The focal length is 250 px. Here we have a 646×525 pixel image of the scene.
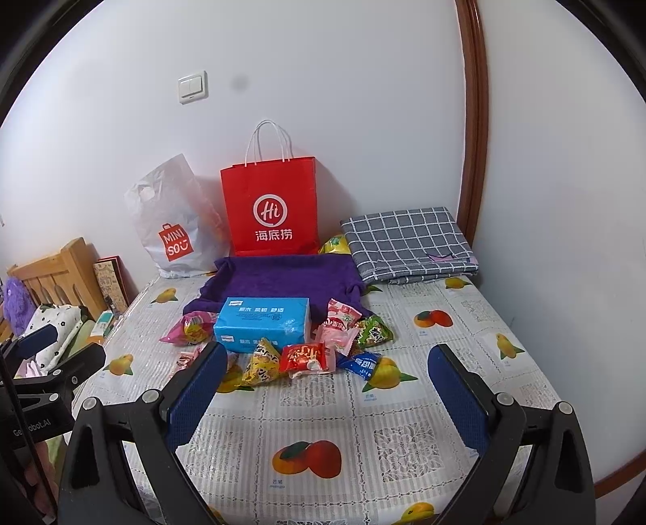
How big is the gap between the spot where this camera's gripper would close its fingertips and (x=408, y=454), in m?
0.235

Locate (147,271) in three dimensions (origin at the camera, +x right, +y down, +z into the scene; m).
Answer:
(-0.684, -0.011, 0.765)

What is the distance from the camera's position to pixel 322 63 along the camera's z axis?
47.4 centimetres

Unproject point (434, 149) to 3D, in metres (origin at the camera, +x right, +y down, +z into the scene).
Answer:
(0.309, -0.364, 0.613)

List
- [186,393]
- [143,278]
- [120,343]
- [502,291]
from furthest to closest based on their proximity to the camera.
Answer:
[143,278] → [502,291] → [120,343] → [186,393]

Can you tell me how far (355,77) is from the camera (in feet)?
1.638

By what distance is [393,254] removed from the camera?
61.3 cm

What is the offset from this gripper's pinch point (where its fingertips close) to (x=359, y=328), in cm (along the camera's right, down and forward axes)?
(5.0, 5.2, 27.2)

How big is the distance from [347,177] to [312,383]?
53.6 cm

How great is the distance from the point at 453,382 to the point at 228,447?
301 millimetres

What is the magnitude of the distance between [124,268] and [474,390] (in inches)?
43.34

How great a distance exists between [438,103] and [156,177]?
0.764 m

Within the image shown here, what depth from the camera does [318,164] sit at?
0.630 m

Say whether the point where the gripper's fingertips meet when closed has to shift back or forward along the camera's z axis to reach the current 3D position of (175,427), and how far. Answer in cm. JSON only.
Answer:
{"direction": "back", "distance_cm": 7.1}

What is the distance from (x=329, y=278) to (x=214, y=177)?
436 millimetres

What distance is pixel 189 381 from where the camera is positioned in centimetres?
7.5

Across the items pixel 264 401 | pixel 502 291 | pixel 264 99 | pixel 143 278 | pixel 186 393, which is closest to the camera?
pixel 186 393

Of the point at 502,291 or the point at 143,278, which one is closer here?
the point at 502,291

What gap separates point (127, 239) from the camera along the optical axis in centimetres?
68.8

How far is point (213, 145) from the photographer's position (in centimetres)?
56.9

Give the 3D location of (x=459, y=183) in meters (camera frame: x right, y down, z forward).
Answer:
(0.412, -0.286, 0.668)

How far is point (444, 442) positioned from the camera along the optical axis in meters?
0.242

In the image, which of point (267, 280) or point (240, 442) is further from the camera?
point (267, 280)

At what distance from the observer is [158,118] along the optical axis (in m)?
0.493

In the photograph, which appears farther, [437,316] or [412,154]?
[412,154]

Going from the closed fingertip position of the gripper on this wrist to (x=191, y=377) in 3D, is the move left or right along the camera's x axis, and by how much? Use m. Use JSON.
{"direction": "left", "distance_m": 0.053}

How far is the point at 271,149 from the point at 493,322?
2.217 feet
